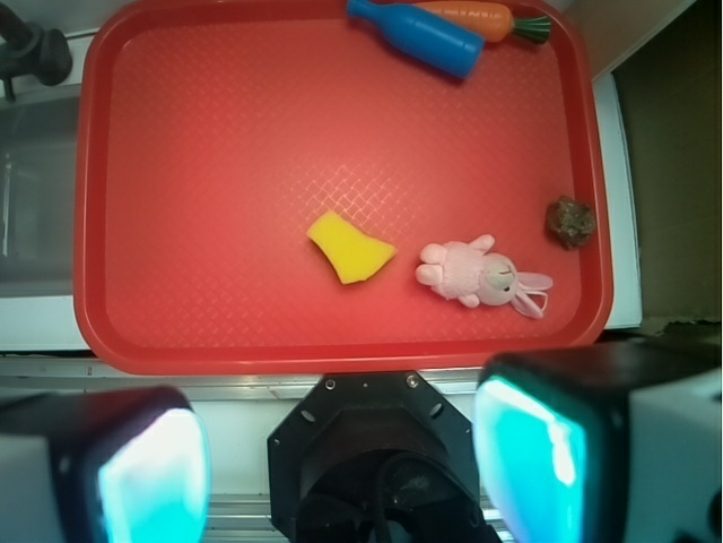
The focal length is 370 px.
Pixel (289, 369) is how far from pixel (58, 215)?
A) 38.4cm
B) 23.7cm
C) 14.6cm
B
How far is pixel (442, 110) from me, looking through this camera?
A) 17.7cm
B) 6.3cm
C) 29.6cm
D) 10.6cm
C
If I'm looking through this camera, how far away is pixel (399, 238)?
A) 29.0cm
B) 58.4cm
A
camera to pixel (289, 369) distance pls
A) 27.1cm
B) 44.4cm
A
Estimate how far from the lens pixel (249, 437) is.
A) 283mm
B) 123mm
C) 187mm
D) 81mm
A
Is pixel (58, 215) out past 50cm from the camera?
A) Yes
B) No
B
